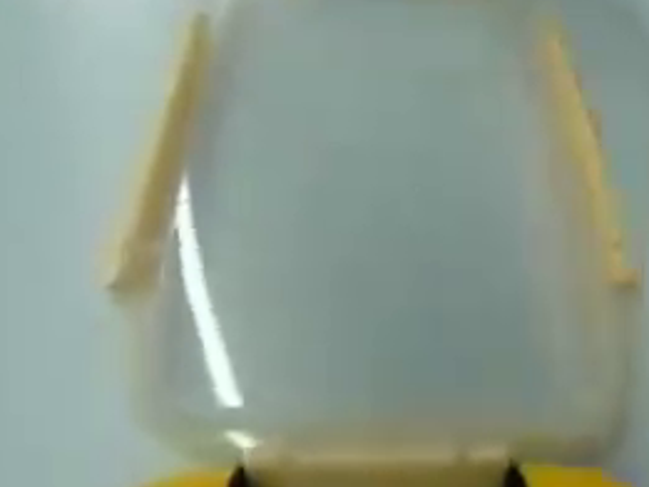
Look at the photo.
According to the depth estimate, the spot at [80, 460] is 5.2 inches from the camera.
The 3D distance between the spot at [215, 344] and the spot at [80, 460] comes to 2.2 inches.
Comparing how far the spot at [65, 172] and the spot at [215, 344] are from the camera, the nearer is the spot at [215, 344].
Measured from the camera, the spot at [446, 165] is 6.9 inches away.
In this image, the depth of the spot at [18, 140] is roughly 7.7 inches.
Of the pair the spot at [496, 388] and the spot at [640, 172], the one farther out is the spot at [640, 172].
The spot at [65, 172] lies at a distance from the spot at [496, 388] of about 6.6 inches.
